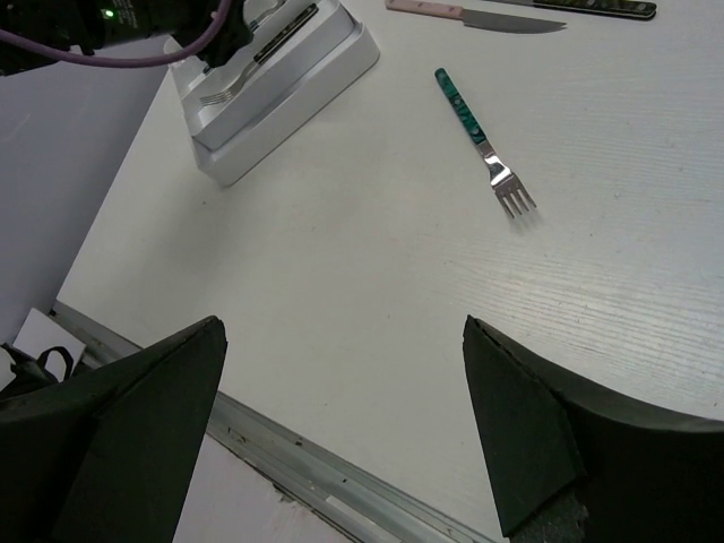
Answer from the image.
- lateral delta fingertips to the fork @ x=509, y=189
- It comes to 13.9 centimeters to the right.
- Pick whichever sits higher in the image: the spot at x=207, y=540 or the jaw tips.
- The jaw tips are higher in the image.
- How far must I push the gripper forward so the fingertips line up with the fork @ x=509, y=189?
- 23.6 centimeters in the pointing direction.
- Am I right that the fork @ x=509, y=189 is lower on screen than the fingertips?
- No.
